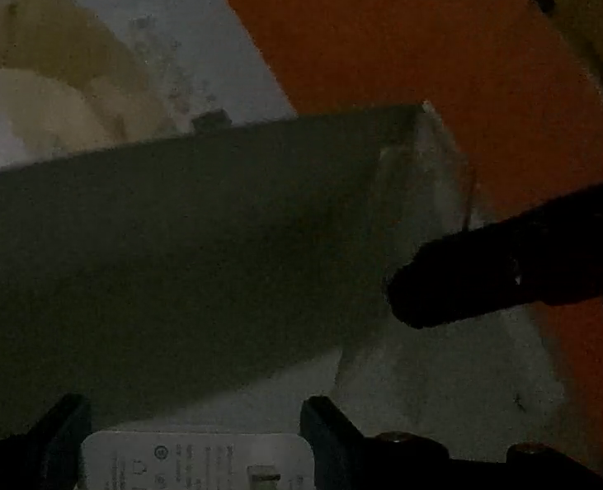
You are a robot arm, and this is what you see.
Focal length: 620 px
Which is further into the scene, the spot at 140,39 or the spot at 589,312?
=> the spot at 589,312
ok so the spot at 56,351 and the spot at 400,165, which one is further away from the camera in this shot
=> the spot at 400,165
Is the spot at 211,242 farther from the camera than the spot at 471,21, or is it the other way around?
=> the spot at 471,21
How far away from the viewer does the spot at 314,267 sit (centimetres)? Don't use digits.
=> forty-one centimetres
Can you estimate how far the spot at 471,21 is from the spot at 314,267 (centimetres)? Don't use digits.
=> forty-four centimetres
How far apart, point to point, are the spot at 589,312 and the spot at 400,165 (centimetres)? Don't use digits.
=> thirty centimetres
